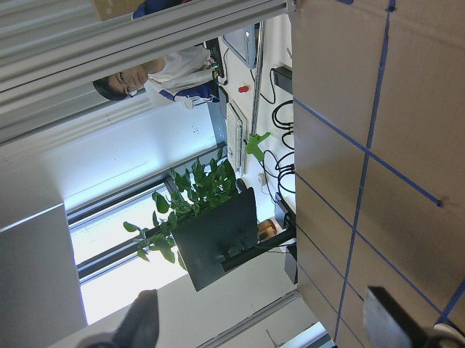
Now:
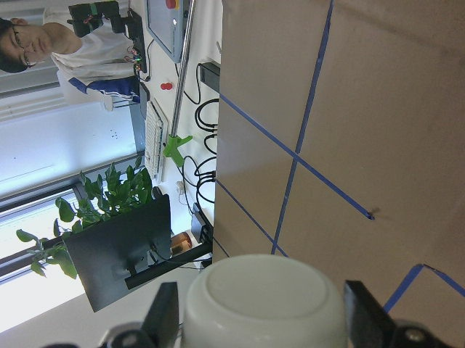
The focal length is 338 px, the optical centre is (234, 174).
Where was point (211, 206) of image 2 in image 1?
[292, 196]
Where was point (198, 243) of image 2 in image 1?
[282, 229]
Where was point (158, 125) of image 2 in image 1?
[237, 124]
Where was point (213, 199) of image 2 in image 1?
[293, 189]
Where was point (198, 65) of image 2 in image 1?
[271, 70]
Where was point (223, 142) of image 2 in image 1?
[299, 140]
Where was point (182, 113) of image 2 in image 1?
[259, 113]
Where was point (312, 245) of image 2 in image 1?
[389, 230]
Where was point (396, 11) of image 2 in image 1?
[446, 27]
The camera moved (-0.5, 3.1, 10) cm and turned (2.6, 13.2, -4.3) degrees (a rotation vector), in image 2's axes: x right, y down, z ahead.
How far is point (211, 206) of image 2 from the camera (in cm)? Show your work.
In image 1: (292, 196)
Lens distortion: small
Without the rotation = (292, 196) rotated by (-2.6, -13.2, 4.3) degrees = (211, 212)
Disparity in y = 212 − 206 = 6 px, too small to triangulate
Depth by eye ≈ 107.8 cm
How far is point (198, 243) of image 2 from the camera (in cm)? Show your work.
In image 1: (282, 229)
Lens distortion: small
Without the rotation = (282, 229) rotated by (-2.6, -13.2, 4.3) degrees = (199, 245)
Disparity in y = 245 − 243 = 2 px, too small to triangulate
Depth by eye ≈ 132.6 cm
